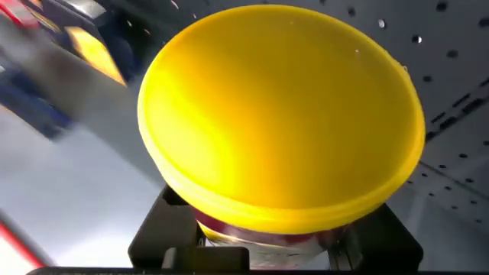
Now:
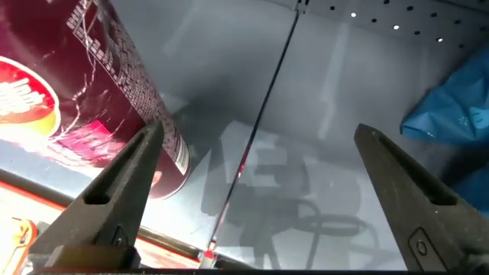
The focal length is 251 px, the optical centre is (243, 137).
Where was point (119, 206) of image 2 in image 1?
on the gripper
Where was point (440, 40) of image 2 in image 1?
out of view
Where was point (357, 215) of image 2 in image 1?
out of view
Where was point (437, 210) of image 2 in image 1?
on the gripper
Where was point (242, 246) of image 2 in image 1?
out of view
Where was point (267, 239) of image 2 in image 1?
out of view
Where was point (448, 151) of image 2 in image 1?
out of view
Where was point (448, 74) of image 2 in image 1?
out of view
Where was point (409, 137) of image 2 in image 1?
out of view
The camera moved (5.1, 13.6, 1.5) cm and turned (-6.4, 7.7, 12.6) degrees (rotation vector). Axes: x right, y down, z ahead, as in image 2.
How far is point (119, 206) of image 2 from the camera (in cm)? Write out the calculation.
Same point in image 1: it moves with the camera, so can't triangulate
Depth ≈ 7.7 cm
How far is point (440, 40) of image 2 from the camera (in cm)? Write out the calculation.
Same point in image 1: out of view, so can't triangulate
Depth ≈ 30.1 cm
